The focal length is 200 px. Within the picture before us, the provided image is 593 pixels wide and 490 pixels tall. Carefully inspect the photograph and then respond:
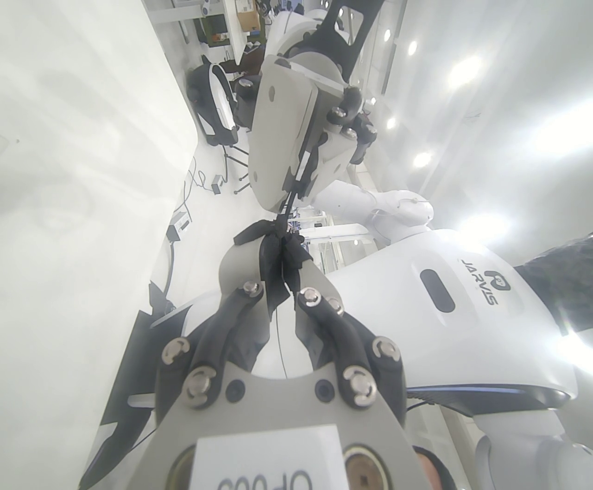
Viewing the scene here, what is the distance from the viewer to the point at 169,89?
50.5cm

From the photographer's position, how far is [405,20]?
160.26 inches

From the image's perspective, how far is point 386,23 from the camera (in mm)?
4397

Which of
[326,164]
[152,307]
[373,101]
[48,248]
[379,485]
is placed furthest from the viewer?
[373,101]

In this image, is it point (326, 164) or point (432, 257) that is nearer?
point (326, 164)

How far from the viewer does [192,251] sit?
1.821 m

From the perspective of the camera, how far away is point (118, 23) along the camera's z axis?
0.361 meters

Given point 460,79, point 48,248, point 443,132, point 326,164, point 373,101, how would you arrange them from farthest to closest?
point 373,101
point 443,132
point 460,79
point 48,248
point 326,164

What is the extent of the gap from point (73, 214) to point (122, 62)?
0.987ft

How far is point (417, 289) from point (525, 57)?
457.1 centimetres

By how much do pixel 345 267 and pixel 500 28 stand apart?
190.49 inches

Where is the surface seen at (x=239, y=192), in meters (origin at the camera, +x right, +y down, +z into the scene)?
(-0.723, -0.809, 3.272)

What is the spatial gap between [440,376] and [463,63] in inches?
199.69

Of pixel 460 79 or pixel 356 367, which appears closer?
pixel 356 367

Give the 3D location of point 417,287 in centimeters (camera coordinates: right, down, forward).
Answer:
(21.5, 7.2, 33.6)

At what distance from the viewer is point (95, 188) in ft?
0.940

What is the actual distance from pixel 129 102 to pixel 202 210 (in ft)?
5.852

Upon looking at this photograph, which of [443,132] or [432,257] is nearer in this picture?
[432,257]

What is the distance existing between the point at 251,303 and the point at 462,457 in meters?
4.900

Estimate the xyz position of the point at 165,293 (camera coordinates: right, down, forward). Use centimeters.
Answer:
(-82.7, 34.3, 142.6)

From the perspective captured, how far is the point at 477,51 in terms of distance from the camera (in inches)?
123.83

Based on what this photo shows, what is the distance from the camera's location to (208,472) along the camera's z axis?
0.044m

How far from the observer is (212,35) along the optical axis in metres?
2.154
